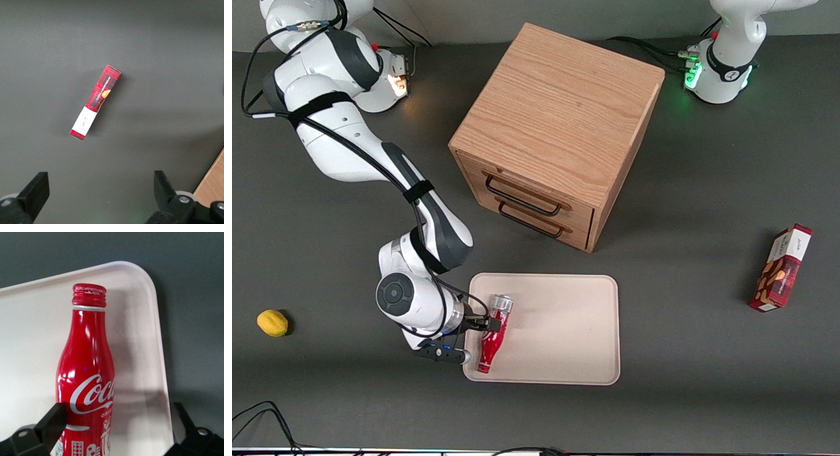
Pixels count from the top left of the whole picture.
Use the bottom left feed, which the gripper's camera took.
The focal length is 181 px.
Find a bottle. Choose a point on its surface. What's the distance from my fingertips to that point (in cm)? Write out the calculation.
Where the fingertips would meet: at (117, 406), depth: about 15.5 cm
Bottle: at (87, 371), depth: about 13.6 cm
Forward = object depth - fingertip depth = 13.6 - 15.5 = -1.9 cm
Right of the fingertips: about -2.2 cm
Down from the fingertips: about -3.2 cm
Total distance = sqrt(forward^2 + right^2 + down^2) = sqrt((-1.9)^2 + (-2.2)^2 + (-3.2)^2) = 4.3 cm
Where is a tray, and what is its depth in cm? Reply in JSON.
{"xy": [19, 348], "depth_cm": 20.0}
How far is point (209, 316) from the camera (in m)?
0.158
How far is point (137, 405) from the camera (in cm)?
17.9
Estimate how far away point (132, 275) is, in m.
0.165
